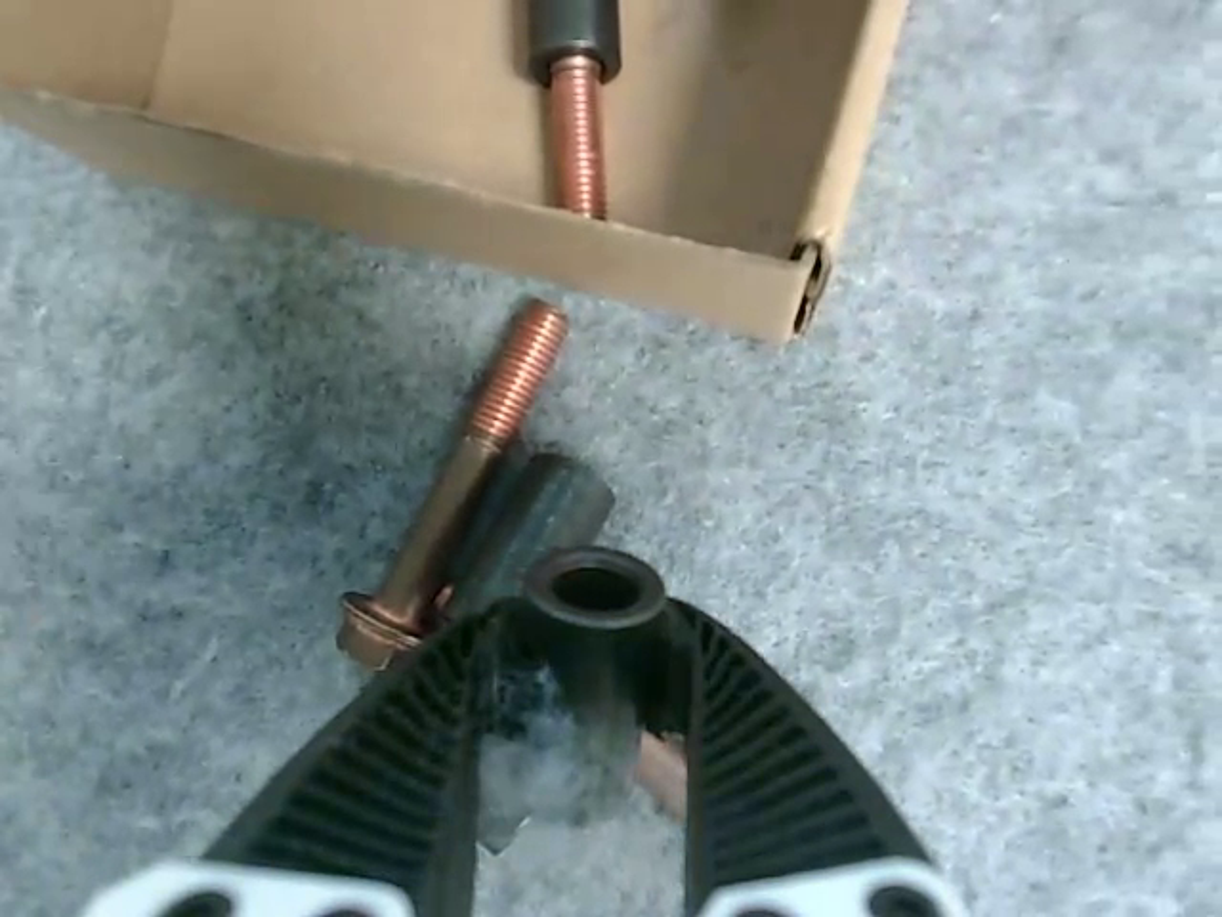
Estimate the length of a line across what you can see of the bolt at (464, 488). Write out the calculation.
Actual span: about 7.3 cm
Edge pixels: (359, 659), (566, 325)
Span in the image = sqrt((566 - 359)^2 + (659 - 325)^2) = 393 px
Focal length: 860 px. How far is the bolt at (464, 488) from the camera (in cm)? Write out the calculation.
Depth = focal length * actual span / span in the image = 860 * 7.3 / 393 = 16.0 cm
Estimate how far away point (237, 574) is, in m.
0.17
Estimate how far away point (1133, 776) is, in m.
0.15
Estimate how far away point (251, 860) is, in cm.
7.6
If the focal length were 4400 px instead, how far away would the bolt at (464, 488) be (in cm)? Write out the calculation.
Depth = focal length * actual span / span in the image = 4400 * 7.3 / 393 = 81.7 cm
